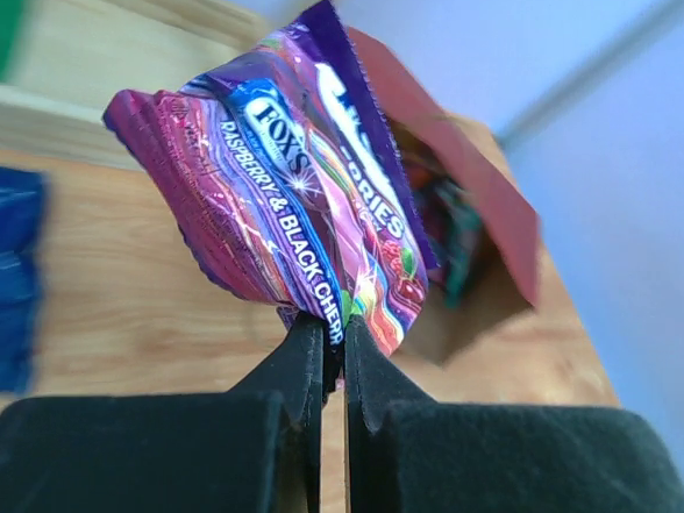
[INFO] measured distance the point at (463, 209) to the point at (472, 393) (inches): 8.6
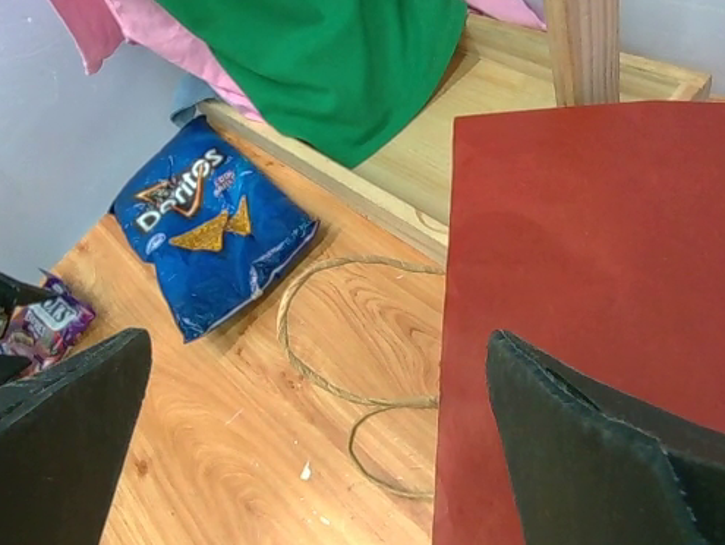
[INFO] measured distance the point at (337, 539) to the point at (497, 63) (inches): 19.4
